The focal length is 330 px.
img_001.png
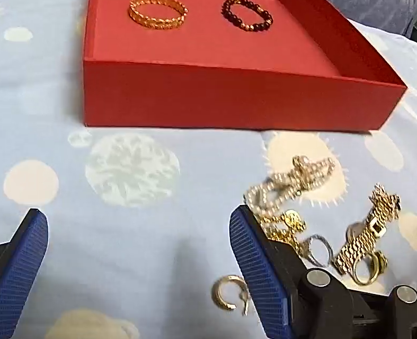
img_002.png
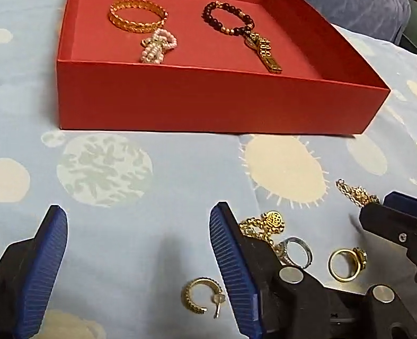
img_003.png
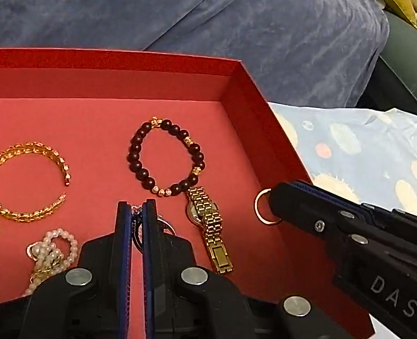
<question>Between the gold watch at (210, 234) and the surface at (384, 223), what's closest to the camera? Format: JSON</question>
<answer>{"value": "surface at (384, 223)"}</answer>
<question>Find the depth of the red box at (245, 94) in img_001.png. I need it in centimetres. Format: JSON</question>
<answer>{"value_cm": 19.1}</answer>
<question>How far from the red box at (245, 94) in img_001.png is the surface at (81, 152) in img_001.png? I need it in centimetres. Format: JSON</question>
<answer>{"value_cm": 10.1}</answer>
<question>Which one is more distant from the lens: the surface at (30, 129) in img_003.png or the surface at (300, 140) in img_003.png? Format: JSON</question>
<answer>{"value": "surface at (300, 140) in img_003.png"}</answer>
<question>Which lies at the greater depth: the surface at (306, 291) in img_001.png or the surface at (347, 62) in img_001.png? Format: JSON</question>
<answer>{"value": "surface at (347, 62) in img_001.png"}</answer>
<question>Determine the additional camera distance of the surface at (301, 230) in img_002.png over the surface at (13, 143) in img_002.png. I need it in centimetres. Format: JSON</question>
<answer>{"value_cm": 2.9}</answer>
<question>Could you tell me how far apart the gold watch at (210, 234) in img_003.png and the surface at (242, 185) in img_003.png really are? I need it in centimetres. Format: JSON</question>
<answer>{"value_cm": 5.8}</answer>
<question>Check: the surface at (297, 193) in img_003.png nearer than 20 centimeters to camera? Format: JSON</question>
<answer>{"value": true}</answer>
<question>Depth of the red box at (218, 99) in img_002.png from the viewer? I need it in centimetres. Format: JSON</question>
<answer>{"value_cm": 19.2}</answer>
